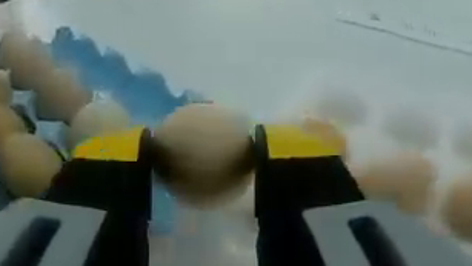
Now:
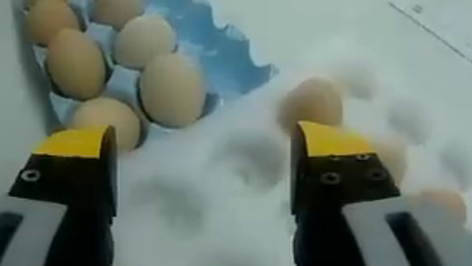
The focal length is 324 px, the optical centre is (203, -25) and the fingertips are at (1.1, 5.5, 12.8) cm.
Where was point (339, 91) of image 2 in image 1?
[334, 127]
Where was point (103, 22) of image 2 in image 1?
[51, 118]
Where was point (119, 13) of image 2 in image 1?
[65, 104]
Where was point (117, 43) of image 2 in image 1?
[70, 138]
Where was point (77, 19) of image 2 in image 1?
[23, 120]
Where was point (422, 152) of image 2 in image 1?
[436, 151]
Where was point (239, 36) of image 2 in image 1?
[200, 100]
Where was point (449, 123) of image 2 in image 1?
[448, 111]
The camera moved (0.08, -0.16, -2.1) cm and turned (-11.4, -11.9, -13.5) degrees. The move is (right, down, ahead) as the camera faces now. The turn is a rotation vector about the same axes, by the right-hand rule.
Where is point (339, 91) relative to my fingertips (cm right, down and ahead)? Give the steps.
Same point in image 1: (334, 127)
Lens distortion: too large to triangulate
Depth by eye ≈ 17.2 cm
Right of the camera ≈ 8.1 cm
Down from the camera ≈ 6.9 cm
From the fingertips = (right, down, depth) − fingertips = (8.1, 6.9, 17.2) − (1.1, 5.5, 12.8) = (7.0, 1.4, 4.4) cm
Between the fingers? no
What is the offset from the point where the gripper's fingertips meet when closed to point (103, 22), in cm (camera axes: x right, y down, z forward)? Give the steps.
Same point in image 1: (51, 118)
Lens distortion: too large to triangulate
Depth by eye ≈ 23.5 cm
Right of the camera ≈ -7.5 cm
Down from the camera ≈ 3.6 cm
From the fingertips = (right, down, depth) − fingertips = (-7.5, 3.6, 23.5) − (1.1, 5.5, 12.8) = (-8.6, -1.9, 10.7) cm
Between the fingers? no
